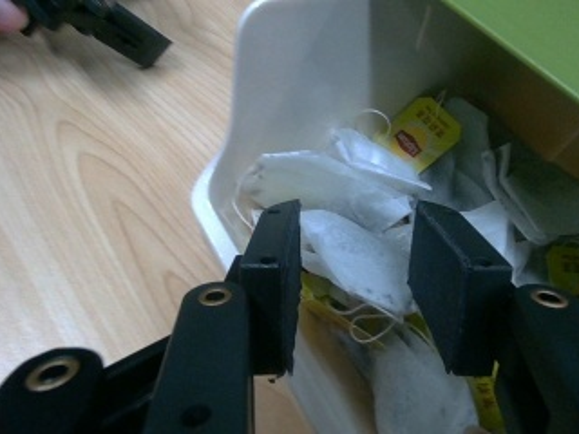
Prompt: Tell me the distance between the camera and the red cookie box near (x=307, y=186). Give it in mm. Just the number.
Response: red cookie box not visible

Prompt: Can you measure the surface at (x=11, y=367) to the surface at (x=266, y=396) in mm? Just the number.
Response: 96

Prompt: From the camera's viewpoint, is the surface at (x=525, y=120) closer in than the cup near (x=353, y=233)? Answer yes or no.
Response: no cup in this image

